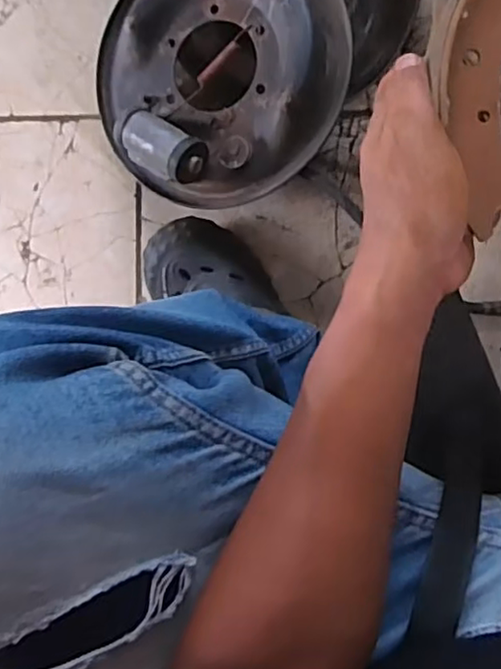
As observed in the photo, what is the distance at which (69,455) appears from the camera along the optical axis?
293 mm

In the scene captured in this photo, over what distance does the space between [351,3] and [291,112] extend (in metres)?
0.140

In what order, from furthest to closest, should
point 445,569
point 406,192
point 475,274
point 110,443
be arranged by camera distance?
point 475,274 > point 445,569 > point 110,443 > point 406,192

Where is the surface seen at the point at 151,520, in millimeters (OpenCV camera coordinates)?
(-44, 84, 314)

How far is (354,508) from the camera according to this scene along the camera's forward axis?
305 millimetres

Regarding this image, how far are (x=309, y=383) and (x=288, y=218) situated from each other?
1.343ft

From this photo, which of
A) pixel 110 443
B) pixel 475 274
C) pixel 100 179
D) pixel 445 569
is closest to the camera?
pixel 110 443

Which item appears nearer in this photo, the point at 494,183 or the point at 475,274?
the point at 494,183

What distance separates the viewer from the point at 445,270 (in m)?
0.299

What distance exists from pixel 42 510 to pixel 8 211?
0.571m

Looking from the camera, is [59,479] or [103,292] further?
[103,292]

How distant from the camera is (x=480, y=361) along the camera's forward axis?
515 millimetres

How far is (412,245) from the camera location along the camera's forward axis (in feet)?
0.922

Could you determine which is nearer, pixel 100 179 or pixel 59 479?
pixel 59 479

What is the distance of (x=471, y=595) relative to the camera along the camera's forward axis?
36.4 cm

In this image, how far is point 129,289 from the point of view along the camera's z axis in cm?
74.1

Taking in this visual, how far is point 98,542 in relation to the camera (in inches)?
11.81

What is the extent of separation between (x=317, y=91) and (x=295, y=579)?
1.397 feet

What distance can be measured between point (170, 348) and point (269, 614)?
17.3 cm

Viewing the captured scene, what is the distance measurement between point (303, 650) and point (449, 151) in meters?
0.236

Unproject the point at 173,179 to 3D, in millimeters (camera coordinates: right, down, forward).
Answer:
(-73, -150, 609)

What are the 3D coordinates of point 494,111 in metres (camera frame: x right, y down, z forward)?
(0.124, -0.114, 0.300)

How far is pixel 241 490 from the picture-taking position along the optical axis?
13.46 inches
